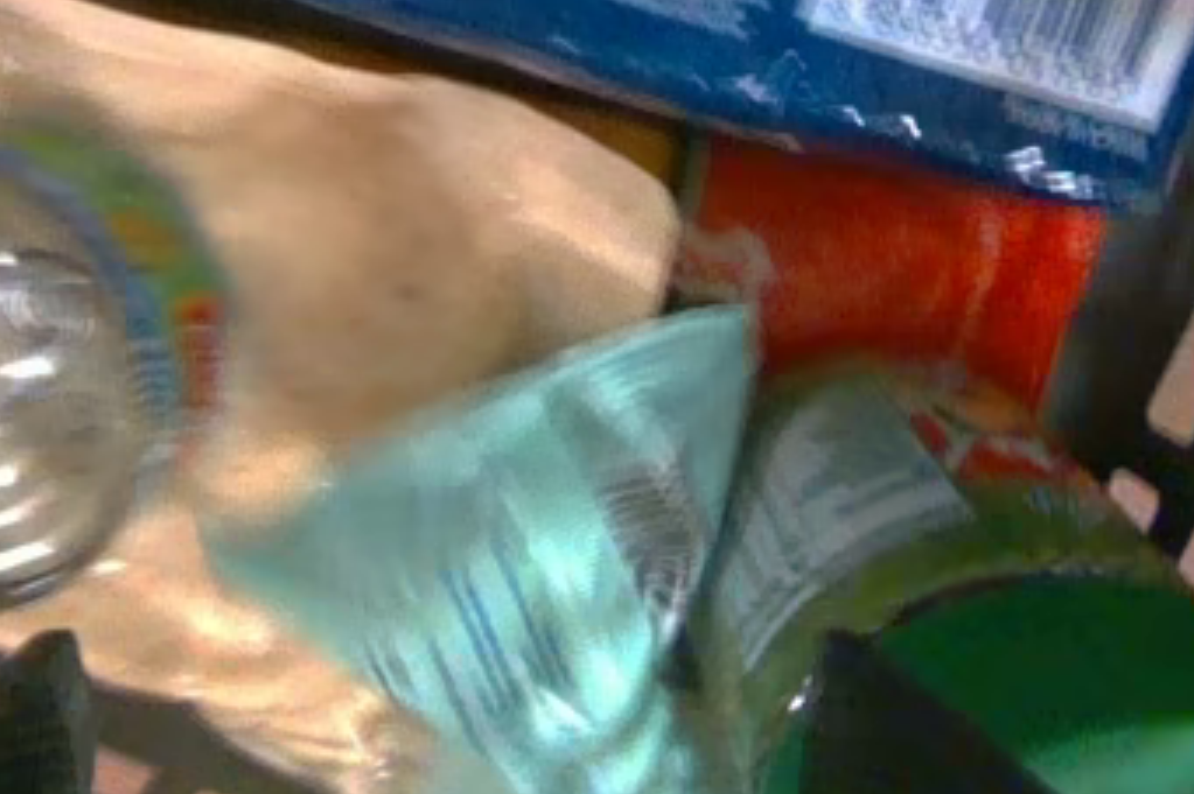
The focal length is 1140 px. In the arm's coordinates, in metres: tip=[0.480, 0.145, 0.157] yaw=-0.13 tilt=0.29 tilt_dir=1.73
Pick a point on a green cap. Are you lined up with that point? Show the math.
Green cap: pixel (1097, 673)
Where the gripper would land: (490, 457)
Gap right in the picture ≈ 0.068 m
Gap up in the picture ≈ -0.012 m
Picture right, in the arm's axes = (cos(yaw), sin(yaw)) = (cos(-0.13), sin(-0.13)) = (0.992, -0.130)
Picture up, in the arm's axes = (-sin(yaw), cos(yaw)) = (0.130, 0.992)
Move = gap right × picture right + gap up × picture up = 0.068 × (0.992, -0.130) + (-0.012) × (0.130, 0.992) = (0.066, -0.021) m
Target = tip + move = (0.480, 0.145) + (0.066, -0.021) = (0.546, 0.124) m
Distance to move = √(0.066² + (-0.021)²) = 0.069 m
Lined up (within 0.02 m)? 0.069 ≥ 0.02, so no
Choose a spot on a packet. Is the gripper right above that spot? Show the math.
Packet: pixel (481, 568)
Where the gripper would land: (490, 457)
Gap right in the picture ≈ 0.000 m
Gap up in the picture ≈ -0.015 m
Picture right, in the arm's axes = (cos(yaw), sin(yaw)) = (cos(-0.13), sin(-0.13)) = (0.992, -0.130)
Picture up, in the arm's axes = (-sin(yaw), cos(yaw)) = (0.130, 0.992)
Move = gap right × picture right + gap up × picture up = 0.000 × (0.992, -0.130) + (-0.015) × (0.130, 0.992) = (-0.002, -0.015) m
Target = tip + move = (0.480, 0.145) + (-0.002, -0.015) = (0.478, 0.130) m
Distance to move = √((-0.002)² + (-0.015)²) = 0.015 m
Lined up (within 0.02 m)? 0.015 < 0.02, so yes
